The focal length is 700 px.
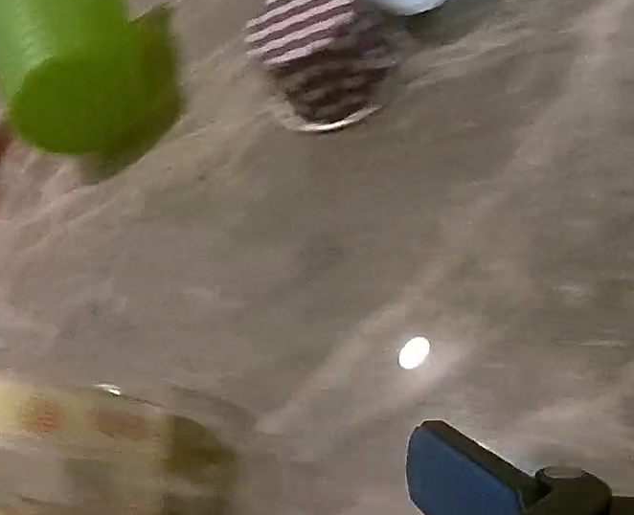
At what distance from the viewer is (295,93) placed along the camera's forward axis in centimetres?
21.6

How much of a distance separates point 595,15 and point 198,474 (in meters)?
0.174

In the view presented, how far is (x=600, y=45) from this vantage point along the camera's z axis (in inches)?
7.36

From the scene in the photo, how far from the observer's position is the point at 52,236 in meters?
0.272

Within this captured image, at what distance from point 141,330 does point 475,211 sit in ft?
0.367

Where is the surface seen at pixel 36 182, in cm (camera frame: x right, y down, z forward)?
(-12.3, -3.4, 29.7)

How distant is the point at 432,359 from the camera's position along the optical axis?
0.173 m

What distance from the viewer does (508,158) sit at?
188mm

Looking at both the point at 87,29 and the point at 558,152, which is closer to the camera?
the point at 558,152

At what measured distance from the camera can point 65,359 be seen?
0.236 metres

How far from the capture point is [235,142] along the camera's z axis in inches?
9.59

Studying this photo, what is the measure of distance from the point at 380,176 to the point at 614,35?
8.1cm

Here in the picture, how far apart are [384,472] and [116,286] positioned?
12.1 centimetres

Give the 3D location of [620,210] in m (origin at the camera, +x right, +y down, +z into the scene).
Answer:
(0.076, -0.011, 0.165)

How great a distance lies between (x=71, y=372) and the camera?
23.1cm

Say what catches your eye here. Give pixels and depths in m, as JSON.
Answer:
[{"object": "cup", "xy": [48, 453], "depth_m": 0.146}]

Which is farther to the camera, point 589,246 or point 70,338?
point 70,338
